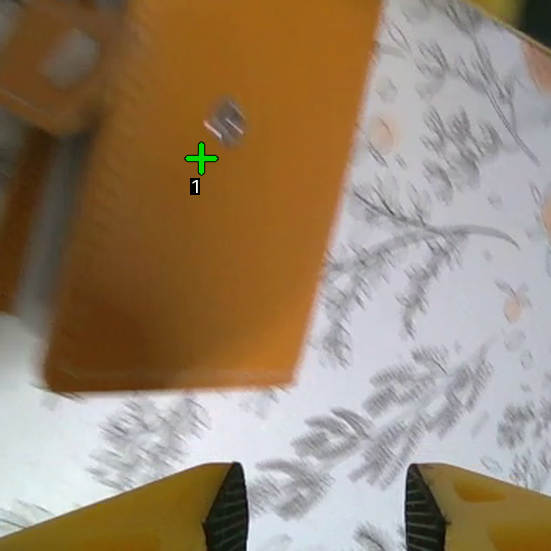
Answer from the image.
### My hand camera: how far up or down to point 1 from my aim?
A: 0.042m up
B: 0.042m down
A

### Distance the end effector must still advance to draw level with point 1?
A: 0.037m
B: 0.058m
A

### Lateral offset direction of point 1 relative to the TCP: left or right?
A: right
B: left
B

